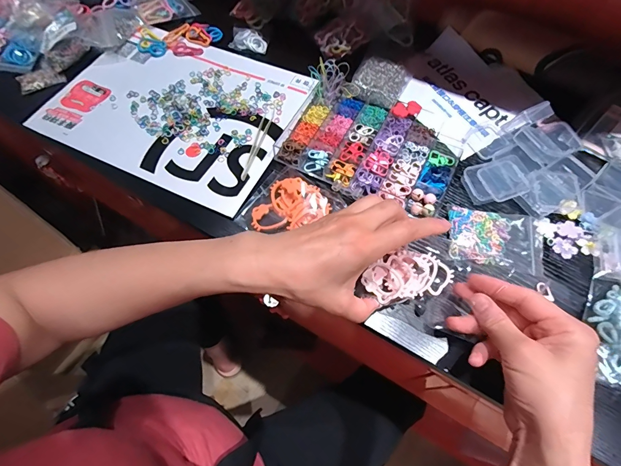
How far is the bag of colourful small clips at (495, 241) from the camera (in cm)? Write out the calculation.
Edges: (448, 234), (542, 247)
True size across the view: about 10.3 cm
Size in the image = sqrt((542 - 448)^2 + (247 - 234)^2) = 95 px
Focal length: about 340 px
Depth = focal length * true size / size in the image = 340 * 10.3 / 95 = 36.9 cm
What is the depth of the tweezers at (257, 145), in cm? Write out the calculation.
Edges: (270, 118), (242, 181)
True size across the view: about 8.8 cm
Size in the image = sqrt((270 - 242)^2 + (181 - 118)^2) = 69 px
Depth = focal length * true size / size in the image = 340 * 8.8 / 69 = 43.4 cm
